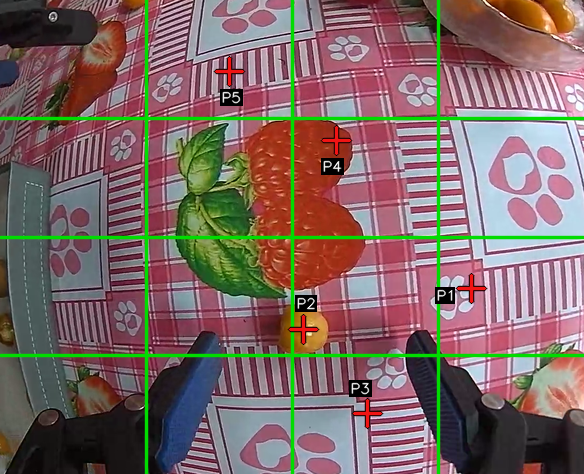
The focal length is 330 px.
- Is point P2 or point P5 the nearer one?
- Point P2
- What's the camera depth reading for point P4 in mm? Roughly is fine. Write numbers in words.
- One hundred thirty-eight millimetres
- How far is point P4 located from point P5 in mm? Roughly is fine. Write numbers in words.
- Sixty-nine millimetres
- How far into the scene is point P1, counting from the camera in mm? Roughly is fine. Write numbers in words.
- One hundred twenty-one millimetres
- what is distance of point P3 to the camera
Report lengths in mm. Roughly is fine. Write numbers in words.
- One hundred twenty-five millimetres
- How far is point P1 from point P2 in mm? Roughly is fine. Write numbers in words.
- Seventy-two millimetres
